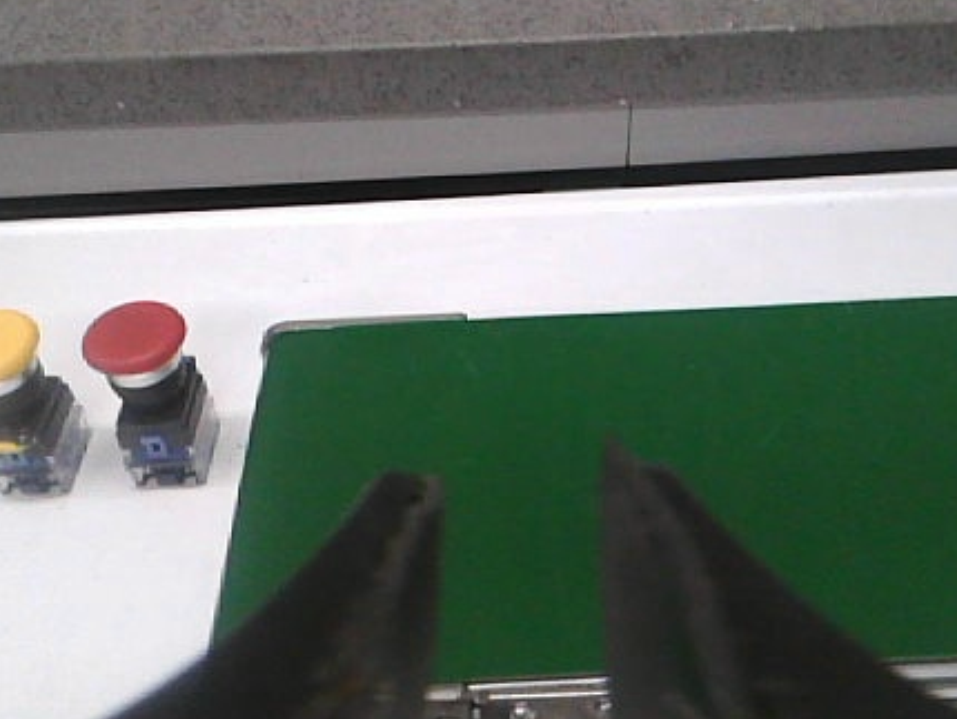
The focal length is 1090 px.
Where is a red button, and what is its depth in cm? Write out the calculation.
Pixel: (132, 337)
Endpoints: (85, 337), (183, 337)
Size in pixels = 183 - 85 = 98 px
Real size ≈ 3.7 cm
Depth = focal length × real size / size in pixels = 1090 × 3.7 / 98 = 41.2 cm
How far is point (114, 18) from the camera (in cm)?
55.8
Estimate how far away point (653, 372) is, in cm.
40.1
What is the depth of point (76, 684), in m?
0.391
